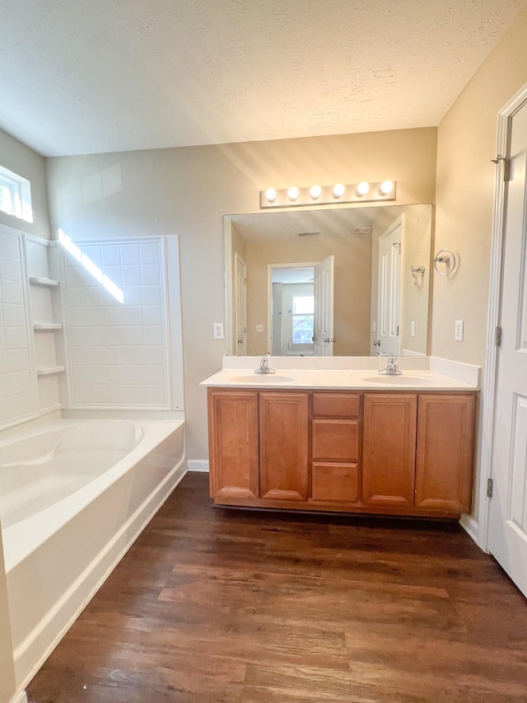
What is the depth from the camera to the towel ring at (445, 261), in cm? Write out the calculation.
Edges: (445, 248), (445, 276)
Physical size across the view: about 17.7 cm
Size in the image = 276 - 248 = 28 px
Focal length: about 300 px
Distance = focal length * physical size / size in the image = 300 * 17.7 / 28 = 189.6 cm
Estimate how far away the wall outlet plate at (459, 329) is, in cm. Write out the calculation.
Edges: (459, 320), (458, 342)
Physical size across the view: about 13.1 cm
Size in the image = sqrt((459 - 458)^2 + (342 - 320)^2) = 22 px
Distance = focal length * physical size / size in the image = 300 * 13.1 / 22 = 178.6 cm
